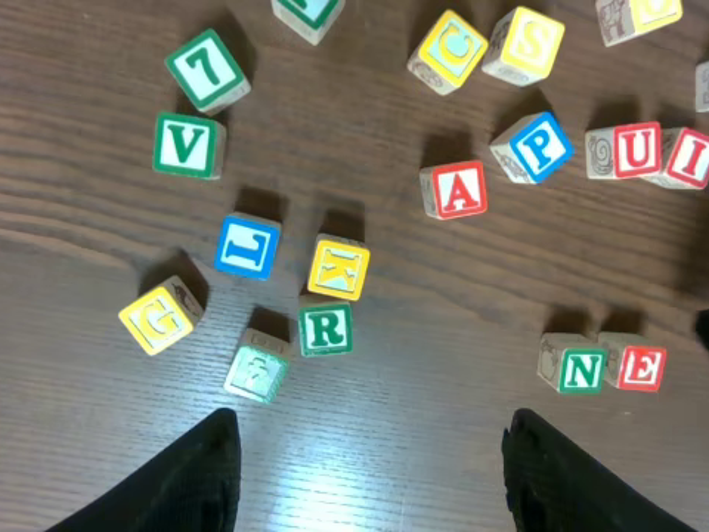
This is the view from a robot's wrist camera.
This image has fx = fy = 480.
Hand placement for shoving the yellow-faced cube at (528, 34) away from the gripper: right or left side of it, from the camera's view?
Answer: left
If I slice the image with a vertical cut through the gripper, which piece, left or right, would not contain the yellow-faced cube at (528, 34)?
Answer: left
